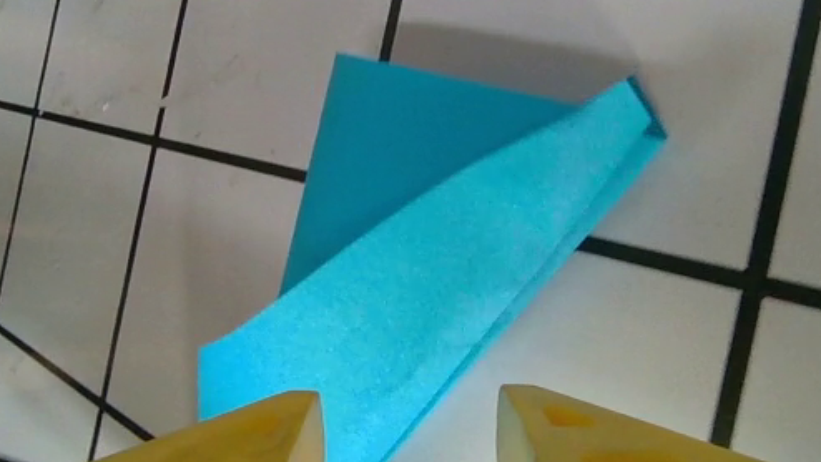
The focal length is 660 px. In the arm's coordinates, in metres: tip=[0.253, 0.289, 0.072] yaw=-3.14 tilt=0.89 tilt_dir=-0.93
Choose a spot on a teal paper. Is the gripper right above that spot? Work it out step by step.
Teal paper: at (454, 191)
Where the gripper would land: (574, 387)
Offset right in the image ≈ -0.017 m
Offset up in the image ≈ 0.042 m
Image right, in the arm's axes = (cos(yaw), sin(yaw)) = (cos(-3.14), sin(-3.14)) = (-1.000, -0.002)
Image up, in the arm's axes = (-sin(yaw), cos(yaw)) = (0.002, -1.000)
Move = offset right × image right + offset up × image up = -0.017 × (-1.000, -0.002) + 0.042 × (0.002, -1.000) = (0.017, -0.042) m
Target = tip + move = (0.253, 0.289) + (0.017, -0.042) = (0.270, 0.247) m
Distance to move = √(0.017² + (-0.042)²) = 0.045 m
Lined up (within 0.02 m)? 0.045 ≥ 0.02, so no
